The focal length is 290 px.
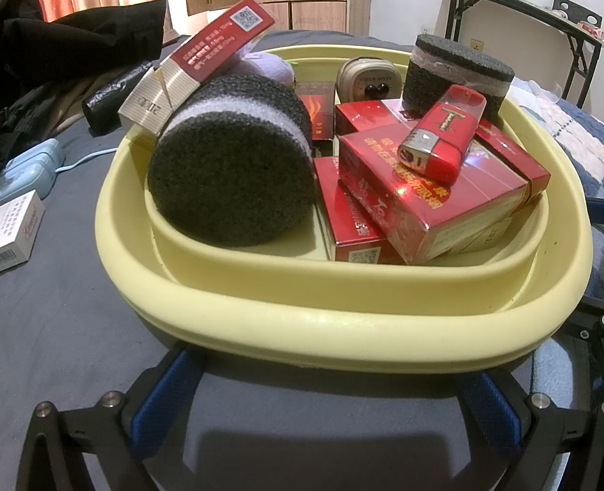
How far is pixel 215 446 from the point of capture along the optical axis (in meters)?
0.081

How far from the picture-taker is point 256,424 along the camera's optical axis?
86 mm

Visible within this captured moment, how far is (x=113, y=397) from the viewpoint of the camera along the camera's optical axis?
65 millimetres

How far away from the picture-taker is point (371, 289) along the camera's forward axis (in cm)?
7.7

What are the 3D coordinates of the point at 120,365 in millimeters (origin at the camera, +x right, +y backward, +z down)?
(-77, -97, 49)

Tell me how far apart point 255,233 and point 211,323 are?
0.184ft

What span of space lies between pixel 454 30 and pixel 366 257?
1.897 metres

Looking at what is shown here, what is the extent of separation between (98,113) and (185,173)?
19.6cm

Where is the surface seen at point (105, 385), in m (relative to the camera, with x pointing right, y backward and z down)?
(-0.084, -0.091, 0.057)

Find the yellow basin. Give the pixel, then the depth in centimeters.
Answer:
[342,322], 6.3 centimeters

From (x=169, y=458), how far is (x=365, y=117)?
0.165 m

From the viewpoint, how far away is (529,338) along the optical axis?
0.180 ft

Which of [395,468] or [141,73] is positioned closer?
[395,468]

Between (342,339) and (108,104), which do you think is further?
(108,104)

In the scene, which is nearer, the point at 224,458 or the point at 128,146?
the point at 224,458

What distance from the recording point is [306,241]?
121 millimetres

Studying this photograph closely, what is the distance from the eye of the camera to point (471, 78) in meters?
0.104

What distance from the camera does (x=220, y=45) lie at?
0.099 meters
